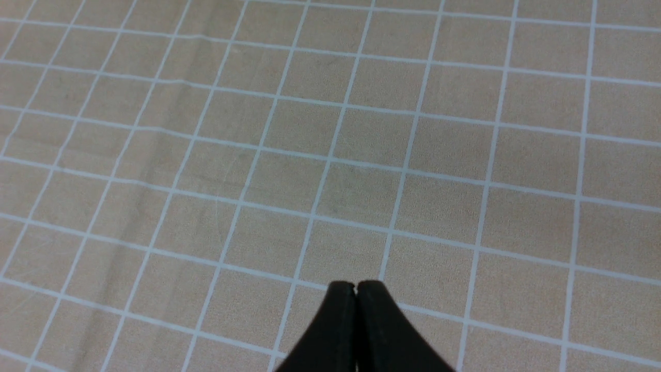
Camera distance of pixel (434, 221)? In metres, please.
0.267 metres
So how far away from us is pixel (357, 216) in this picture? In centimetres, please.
27.6 centimetres
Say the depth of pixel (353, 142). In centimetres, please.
29.4 centimetres
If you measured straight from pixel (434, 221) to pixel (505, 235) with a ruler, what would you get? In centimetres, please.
3.9 centimetres
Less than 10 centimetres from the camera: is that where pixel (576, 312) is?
No
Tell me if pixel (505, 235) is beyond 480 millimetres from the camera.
No
